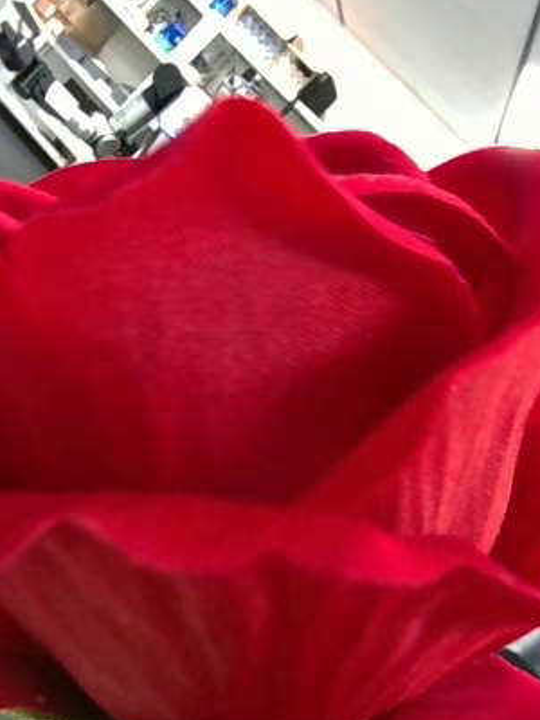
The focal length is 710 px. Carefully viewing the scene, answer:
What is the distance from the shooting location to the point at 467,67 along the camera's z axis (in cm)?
463.5

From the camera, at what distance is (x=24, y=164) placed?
5.375m

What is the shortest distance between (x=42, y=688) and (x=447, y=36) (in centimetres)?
505.8

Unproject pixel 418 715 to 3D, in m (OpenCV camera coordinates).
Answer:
(0.016, 0.038, 0.073)

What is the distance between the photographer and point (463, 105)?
512.4 centimetres

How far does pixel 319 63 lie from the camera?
18.381 feet

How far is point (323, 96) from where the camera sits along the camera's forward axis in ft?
17.496

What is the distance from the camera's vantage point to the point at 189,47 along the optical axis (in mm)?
5172

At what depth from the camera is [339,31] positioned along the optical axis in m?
5.583

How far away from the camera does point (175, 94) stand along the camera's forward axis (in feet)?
7.199

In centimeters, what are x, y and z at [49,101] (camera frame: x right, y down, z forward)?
(-63.4, -74.3, 204.8)

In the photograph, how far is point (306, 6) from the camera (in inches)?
220.43

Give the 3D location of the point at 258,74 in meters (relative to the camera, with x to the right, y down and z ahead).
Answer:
(-0.087, -2.068, 5.222)
